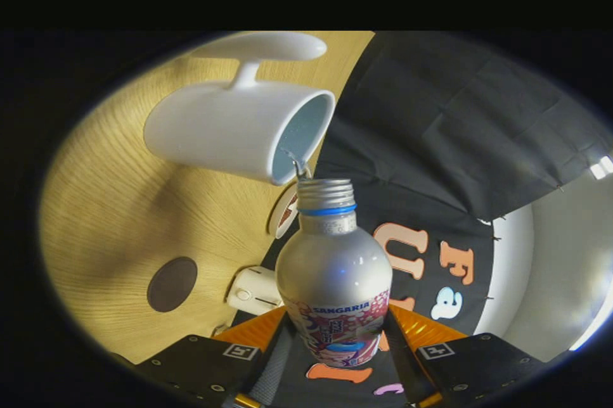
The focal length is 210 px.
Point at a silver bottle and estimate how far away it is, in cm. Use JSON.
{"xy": [332, 267], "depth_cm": 9.5}
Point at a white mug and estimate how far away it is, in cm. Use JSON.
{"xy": [219, 125], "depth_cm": 6.9}
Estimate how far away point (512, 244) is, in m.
1.30
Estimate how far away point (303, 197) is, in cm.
9.7
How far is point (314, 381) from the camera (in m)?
0.69
